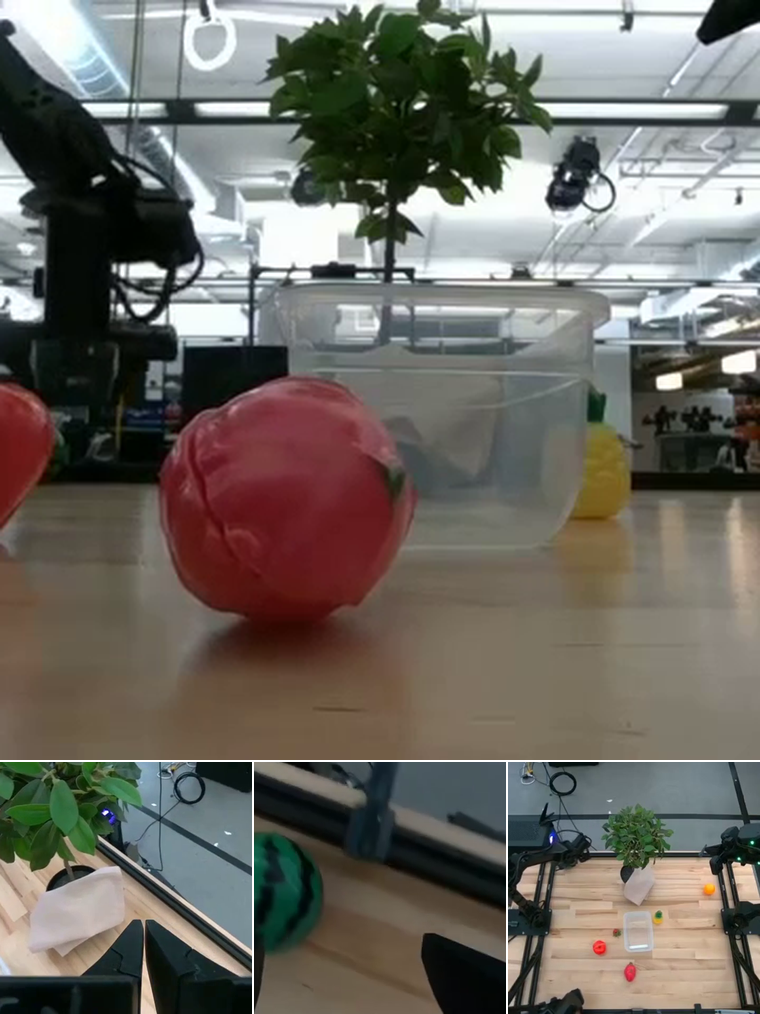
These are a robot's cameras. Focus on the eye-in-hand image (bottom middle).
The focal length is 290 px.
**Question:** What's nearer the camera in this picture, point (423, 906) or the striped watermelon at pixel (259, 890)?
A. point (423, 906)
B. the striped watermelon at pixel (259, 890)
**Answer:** B

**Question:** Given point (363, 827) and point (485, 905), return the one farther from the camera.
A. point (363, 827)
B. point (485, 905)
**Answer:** B

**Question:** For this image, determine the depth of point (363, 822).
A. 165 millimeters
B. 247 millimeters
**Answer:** A

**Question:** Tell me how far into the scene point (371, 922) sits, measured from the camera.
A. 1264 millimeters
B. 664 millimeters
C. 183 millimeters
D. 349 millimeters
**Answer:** C

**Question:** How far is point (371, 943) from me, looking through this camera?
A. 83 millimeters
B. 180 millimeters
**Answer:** B

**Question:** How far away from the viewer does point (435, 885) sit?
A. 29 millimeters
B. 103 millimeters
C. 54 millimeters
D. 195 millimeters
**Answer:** D

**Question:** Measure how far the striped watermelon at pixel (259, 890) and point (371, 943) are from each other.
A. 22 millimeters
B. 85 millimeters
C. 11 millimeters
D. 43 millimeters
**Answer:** B

